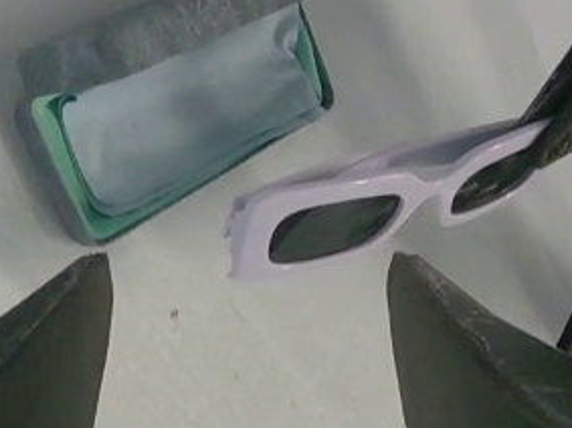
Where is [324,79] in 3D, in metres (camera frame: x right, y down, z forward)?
(0.020, -0.070, 0.409)

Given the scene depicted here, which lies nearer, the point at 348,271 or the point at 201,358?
the point at 201,358

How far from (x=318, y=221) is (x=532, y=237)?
336 mm

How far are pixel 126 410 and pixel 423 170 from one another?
0.162 meters

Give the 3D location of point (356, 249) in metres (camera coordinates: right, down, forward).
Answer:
(0.025, 0.012, 0.286)

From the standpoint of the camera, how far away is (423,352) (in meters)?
0.119

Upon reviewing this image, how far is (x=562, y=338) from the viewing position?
0.589m

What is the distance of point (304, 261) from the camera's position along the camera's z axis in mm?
275

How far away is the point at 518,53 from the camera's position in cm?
56.7

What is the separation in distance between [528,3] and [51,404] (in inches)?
21.76

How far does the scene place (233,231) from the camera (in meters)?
0.256

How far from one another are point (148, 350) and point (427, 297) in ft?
0.800

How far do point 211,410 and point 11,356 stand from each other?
28.2 centimetres

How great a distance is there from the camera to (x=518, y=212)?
553 mm

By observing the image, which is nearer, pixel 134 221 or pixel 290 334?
pixel 134 221

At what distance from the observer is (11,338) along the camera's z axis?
101mm

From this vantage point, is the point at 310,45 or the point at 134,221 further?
the point at 310,45

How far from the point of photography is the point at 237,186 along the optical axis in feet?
1.259

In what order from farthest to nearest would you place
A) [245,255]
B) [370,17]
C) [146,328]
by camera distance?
[370,17], [146,328], [245,255]

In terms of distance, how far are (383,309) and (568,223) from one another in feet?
0.730

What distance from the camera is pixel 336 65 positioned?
0.437 metres

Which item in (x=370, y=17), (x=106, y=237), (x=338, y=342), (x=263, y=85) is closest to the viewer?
(x=106, y=237)

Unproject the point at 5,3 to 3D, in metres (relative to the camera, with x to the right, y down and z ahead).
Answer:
(-0.113, -0.085, 0.307)
